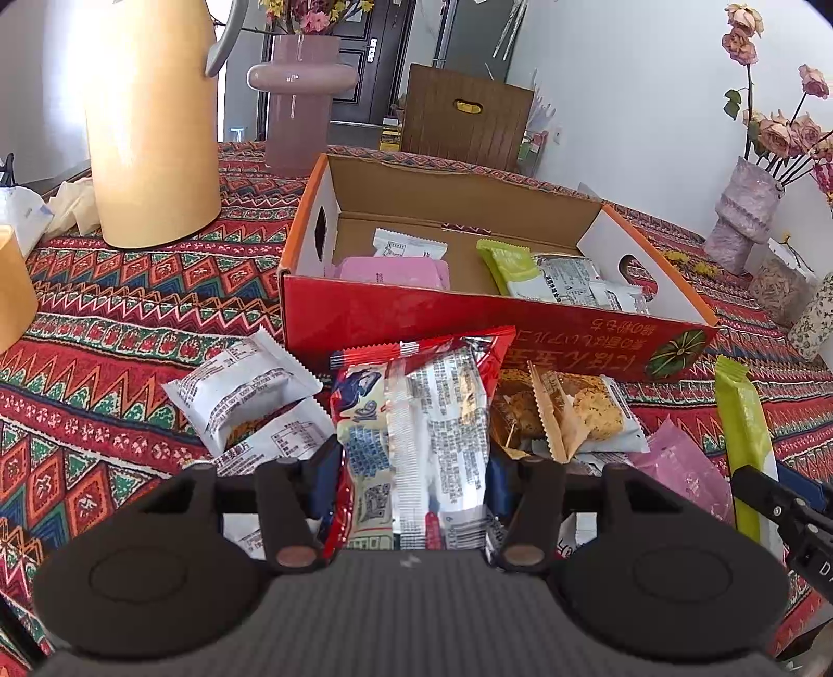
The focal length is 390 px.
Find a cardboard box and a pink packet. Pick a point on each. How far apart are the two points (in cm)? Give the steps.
Cardboard box: at (351, 196), depth ≈ 37.5 cm
Pink packet: at (409, 271), depth ≈ 25.9 cm
Difference in the image plane ≈ 12.0 cm
Depth difference = 37.5 − 25.9 = 11.6 cm
Total distance = √(difference in the image plane² + depth difference²) = √(12.0² + 11.6²) = 16.7 cm
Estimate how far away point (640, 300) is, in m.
0.288
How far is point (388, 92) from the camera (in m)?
3.828
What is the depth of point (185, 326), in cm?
23.8
